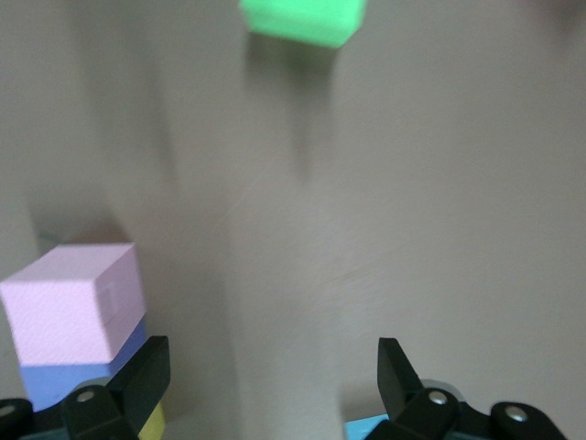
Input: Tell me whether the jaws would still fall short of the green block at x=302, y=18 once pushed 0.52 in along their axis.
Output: yes
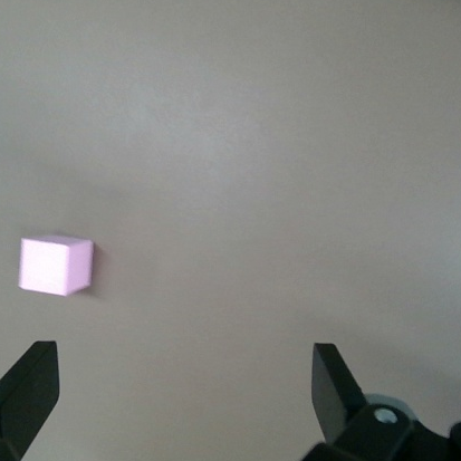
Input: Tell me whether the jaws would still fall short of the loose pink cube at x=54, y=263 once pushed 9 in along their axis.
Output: yes
